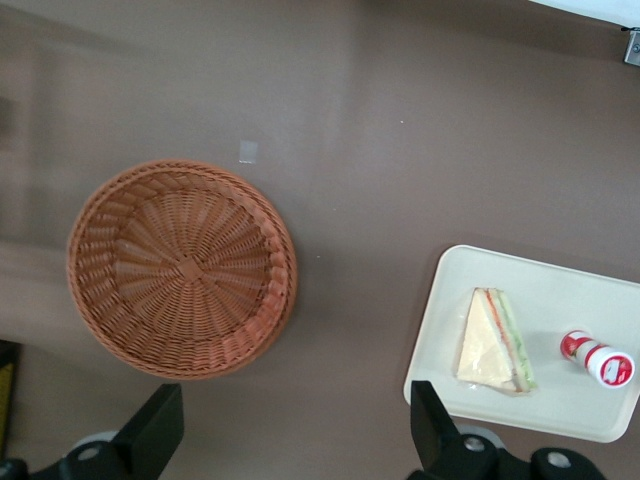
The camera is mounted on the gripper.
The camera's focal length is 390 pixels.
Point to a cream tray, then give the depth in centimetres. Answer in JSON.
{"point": [589, 300], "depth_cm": 59.1}
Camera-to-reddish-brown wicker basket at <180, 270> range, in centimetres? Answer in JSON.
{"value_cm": 54.5}
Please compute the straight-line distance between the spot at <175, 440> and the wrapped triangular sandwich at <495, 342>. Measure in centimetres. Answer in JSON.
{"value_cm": 49.9}
